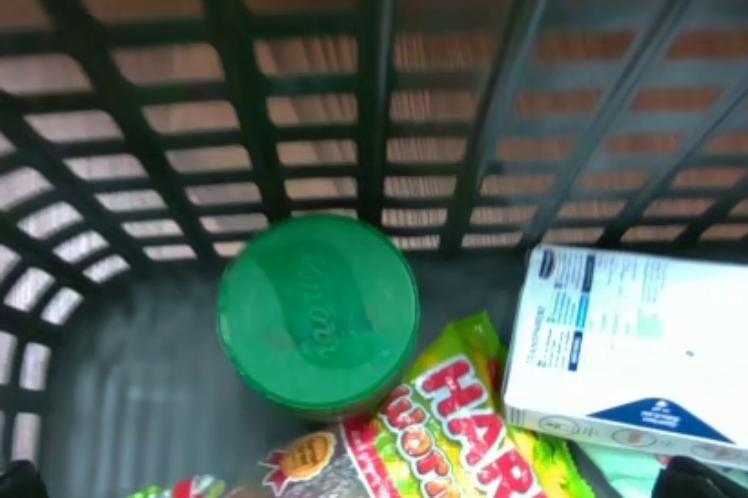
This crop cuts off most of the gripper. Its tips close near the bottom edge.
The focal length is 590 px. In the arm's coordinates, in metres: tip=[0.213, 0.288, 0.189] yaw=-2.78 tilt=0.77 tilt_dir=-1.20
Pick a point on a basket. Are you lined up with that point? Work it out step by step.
Basket: at (59, 119)
Spot straight below the gripper: (354, 485)
Gap right in the picture ~ -0.087 m
Gap up in the picture ~ 0.101 m
Picture right, in the arm's axes = (cos(yaw), sin(yaw)) = (cos(-2.78), sin(-2.78)) = (-0.935, -0.354)
Picture up, in the arm's axes = (-sin(yaw), cos(yaw)) = (0.354, -0.935)
Move = gap right * picture right + gap up * picture up = -0.087 * (-0.935, -0.354) + 0.101 * (0.354, -0.935) = (0.117, -0.064) m
Target = tip + move = (0.213, 0.288) + (0.117, -0.064) = (0.330, 0.224) m
Length of the move = sqrt(0.117**2 + (-0.064)**2) = 0.133 m
Lined up (within 0.02 m)? 0.133 >= 0.02, so no
